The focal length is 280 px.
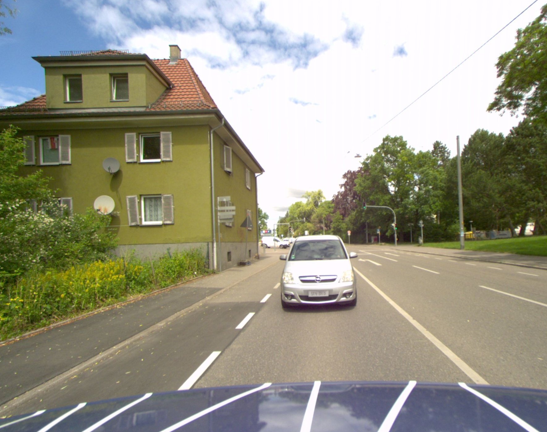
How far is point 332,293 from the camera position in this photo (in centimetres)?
552

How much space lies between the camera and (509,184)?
103 feet

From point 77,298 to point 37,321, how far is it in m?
1.06

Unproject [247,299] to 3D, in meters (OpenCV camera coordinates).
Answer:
(-0.67, 2.37, 7.95)

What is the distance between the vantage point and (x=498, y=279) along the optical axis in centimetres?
868

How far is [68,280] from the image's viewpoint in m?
6.84

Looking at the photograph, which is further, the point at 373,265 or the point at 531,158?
the point at 531,158

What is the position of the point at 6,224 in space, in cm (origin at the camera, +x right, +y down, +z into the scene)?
(-579, 25, 731)

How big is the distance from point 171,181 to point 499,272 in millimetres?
14612

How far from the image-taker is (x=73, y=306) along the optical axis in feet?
21.0

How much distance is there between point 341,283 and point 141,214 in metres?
10.6

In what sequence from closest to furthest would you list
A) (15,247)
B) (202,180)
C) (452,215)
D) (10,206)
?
1. (15,247)
2. (10,206)
3. (202,180)
4. (452,215)

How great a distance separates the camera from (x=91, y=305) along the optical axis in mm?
6876

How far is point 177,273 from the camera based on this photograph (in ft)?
34.6

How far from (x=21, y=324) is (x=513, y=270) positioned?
51.6ft

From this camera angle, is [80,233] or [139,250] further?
[139,250]

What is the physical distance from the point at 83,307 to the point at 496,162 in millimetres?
46192

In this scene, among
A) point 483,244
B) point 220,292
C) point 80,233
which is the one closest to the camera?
point 220,292

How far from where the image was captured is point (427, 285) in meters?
8.19

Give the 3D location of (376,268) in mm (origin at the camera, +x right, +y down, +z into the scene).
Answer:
(5244, 2625, 13367)

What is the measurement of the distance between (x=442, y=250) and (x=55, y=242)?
25747mm

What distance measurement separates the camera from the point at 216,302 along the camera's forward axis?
7.78 meters

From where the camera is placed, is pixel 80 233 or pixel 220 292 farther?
pixel 80 233
